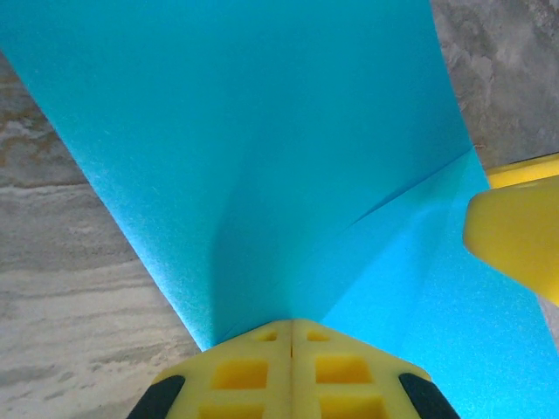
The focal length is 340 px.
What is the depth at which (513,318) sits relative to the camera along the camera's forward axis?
0.472ft

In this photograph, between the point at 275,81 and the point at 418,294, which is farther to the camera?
the point at 418,294

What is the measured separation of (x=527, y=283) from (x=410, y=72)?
61mm

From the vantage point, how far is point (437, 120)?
0.104m

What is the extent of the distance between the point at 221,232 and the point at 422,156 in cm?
6.6

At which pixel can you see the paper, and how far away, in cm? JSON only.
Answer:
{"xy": [262, 131], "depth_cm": 7.7}

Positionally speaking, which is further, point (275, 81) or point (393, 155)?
point (393, 155)

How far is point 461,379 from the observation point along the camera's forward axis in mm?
137

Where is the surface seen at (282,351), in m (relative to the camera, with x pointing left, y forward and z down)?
(0.000, 0.072, 0.030)

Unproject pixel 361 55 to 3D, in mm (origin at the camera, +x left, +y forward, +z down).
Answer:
(-19, 85, -39)

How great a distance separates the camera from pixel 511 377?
5.94 inches

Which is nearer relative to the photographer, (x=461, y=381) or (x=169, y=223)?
(x=169, y=223)

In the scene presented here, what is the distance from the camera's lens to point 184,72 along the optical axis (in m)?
0.066

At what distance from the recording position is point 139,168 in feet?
0.215

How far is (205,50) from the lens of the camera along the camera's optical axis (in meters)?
0.067

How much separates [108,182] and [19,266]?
21 millimetres

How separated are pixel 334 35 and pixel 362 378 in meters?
0.077

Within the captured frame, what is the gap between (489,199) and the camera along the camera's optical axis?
81mm
